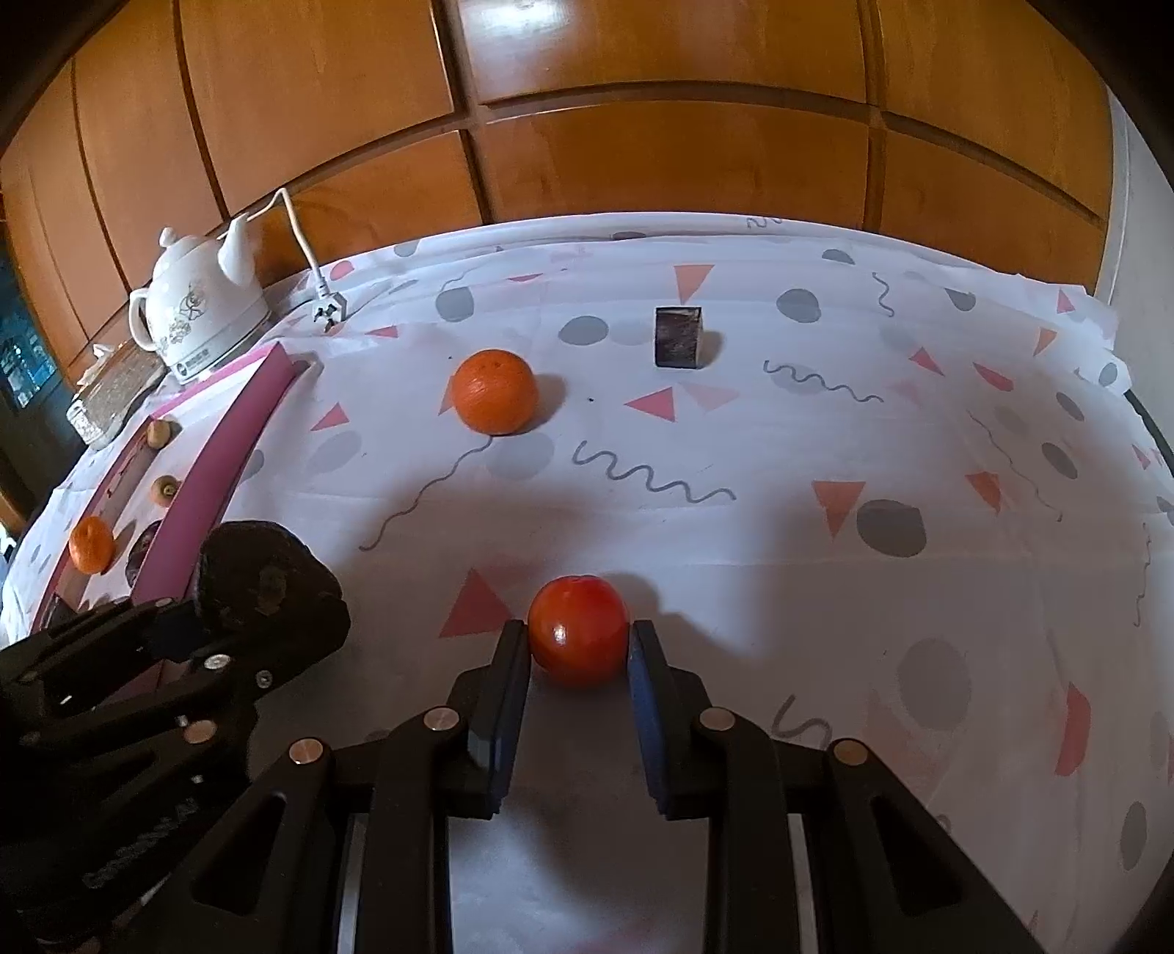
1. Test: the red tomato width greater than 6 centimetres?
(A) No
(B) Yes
A
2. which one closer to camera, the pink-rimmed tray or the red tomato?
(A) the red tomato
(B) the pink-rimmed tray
A
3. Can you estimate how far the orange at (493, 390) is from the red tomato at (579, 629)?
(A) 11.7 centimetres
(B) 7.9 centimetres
A
